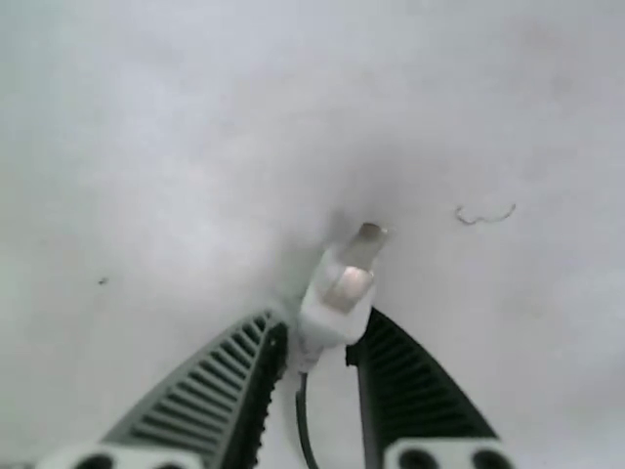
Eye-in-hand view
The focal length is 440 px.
Input: I want to know how far the spot at (202, 408) is from the camera. I need it in centimeters. Digits only.
Output: 9.1
Input: How far off is the spot at (428, 421) from whoever took this picture in centimeters? Digits only.
Output: 8.9
Input: The spot at (556, 387) — depth in centimeters? Digits only.
Output: 16.2
